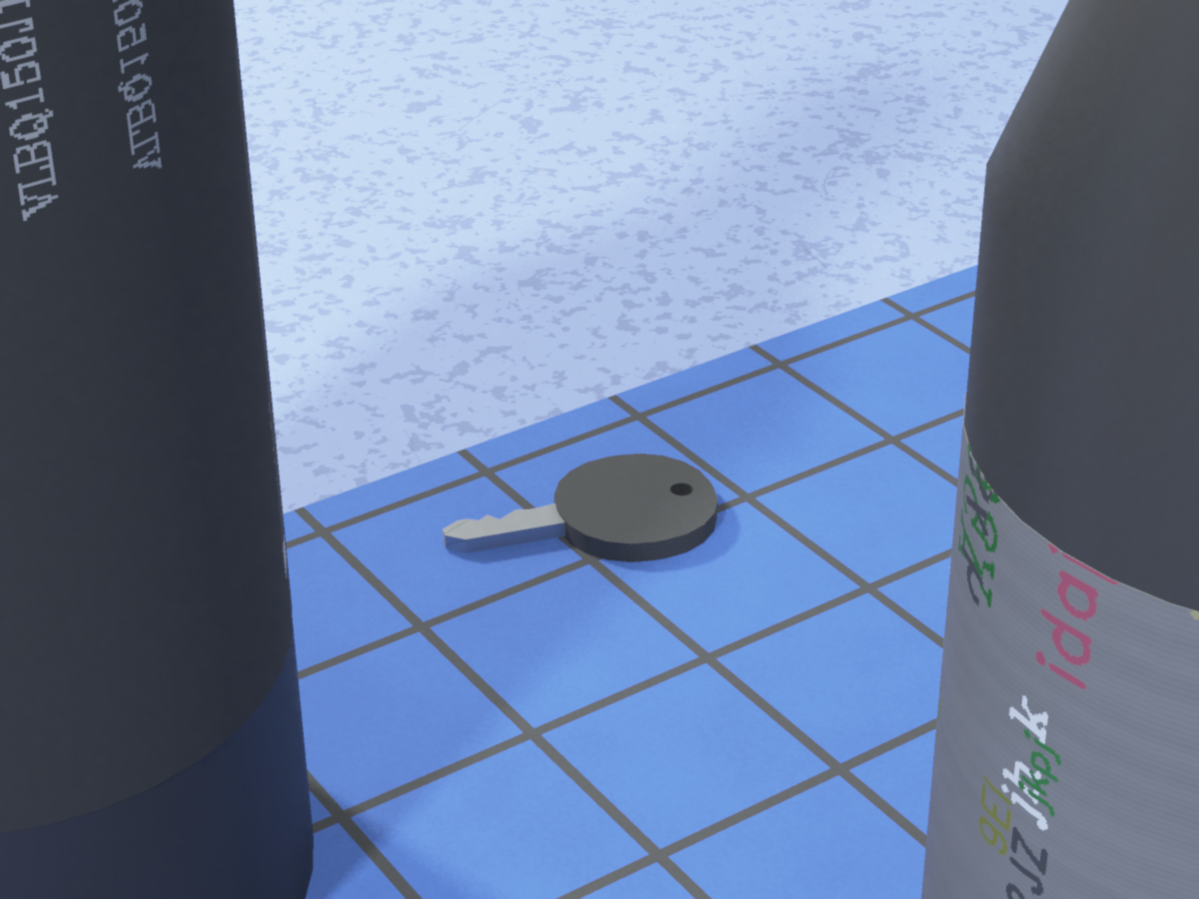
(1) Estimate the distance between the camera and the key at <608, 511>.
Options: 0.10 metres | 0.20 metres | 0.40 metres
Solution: 0.40 metres
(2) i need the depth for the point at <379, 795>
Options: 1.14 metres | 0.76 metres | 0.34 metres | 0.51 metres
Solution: 0.34 metres
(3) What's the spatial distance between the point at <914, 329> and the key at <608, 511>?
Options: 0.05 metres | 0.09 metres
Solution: 0.09 metres
